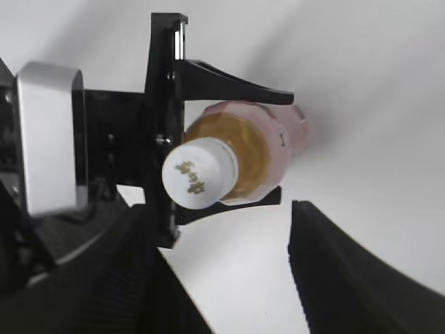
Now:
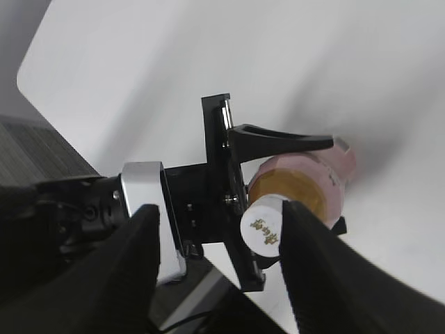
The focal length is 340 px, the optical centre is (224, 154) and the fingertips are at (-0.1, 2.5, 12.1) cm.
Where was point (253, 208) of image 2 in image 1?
[183, 148]
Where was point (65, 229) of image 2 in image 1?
out of view
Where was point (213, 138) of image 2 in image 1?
[157, 65]
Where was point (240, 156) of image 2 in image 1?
[185, 92]
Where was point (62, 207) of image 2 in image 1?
out of view
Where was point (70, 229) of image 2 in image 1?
out of view
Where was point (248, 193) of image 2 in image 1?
[186, 134]
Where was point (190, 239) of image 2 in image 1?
[104, 176]
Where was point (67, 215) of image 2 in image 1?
out of view
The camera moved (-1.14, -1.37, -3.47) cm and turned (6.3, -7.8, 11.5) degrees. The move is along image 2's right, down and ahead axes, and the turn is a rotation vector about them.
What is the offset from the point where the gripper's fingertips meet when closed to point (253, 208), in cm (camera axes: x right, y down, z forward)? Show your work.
Same point in image 1: (183, 148)
Lens distortion: small
With the camera's turn undone = (183, 148) rotated by (-6.3, 7.8, -11.5) degrees = (233, 189)
Shift in x = 233 - 253 = -20 px
Pixels from centre = 233 - 224 = 9 px
Depth = (focal length * move right - pixels from centre * move ahead) / shift = (340 * (-1.14) - 9 * (-3.47)) / (-20) = (-387.6 - (-31.23)) / (-20) = -356.37 / (-20) = 17.8 cm
Right of the camera = (x - centre x) * depth / focal length = (253 - 224) * 17.8 / 340 = 1.5 cm
Down from the camera = (y - centre y) * depth / focal length = (208 - 154) * 17.8 / 340 = 2.8 cm
From the fingertips = (right, down, depth) - fingertips = (1.5, 2.8, 17.8) - (-0.1, 2.5, 12.1) = (1.6, 0.3, 5.7) cm
Between the fingers? no
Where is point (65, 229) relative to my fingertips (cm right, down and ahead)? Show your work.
Same point in image 1: out of view, so can't triangulate
Depth ≈ 26.8 cm
Right of the camera ≈ -12.3 cm
Down from the camera ≈ 5.8 cm
From the fingertips = (right, down, depth) - fingertips = (-12.3, 5.8, 26.8) - (-0.1, 2.5, 12.1) = (-12.2, 3.3, 14.7) cm
Between the fingers? no
